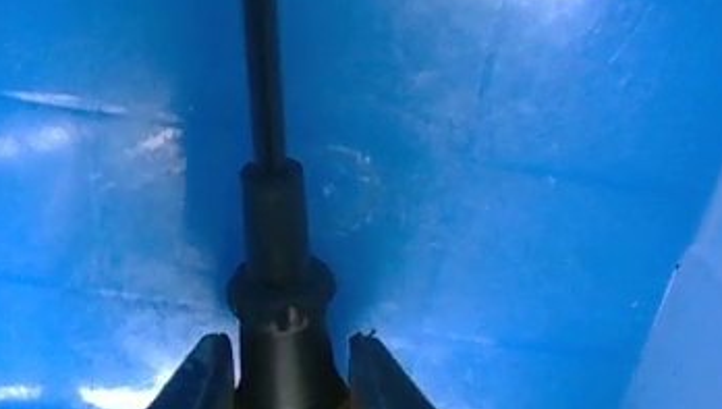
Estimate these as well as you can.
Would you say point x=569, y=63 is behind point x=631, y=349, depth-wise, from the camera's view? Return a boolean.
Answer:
False
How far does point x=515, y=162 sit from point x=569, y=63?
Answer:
~0.7 inches.
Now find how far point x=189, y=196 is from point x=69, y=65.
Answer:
~1.1 inches.
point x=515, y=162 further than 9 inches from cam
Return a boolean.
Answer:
False
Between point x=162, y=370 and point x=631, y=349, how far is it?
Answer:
~3.4 inches.
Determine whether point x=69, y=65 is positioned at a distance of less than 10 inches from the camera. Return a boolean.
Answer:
True
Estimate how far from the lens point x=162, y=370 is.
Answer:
~6.3 inches.
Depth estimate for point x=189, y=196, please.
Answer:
~5.8 inches.
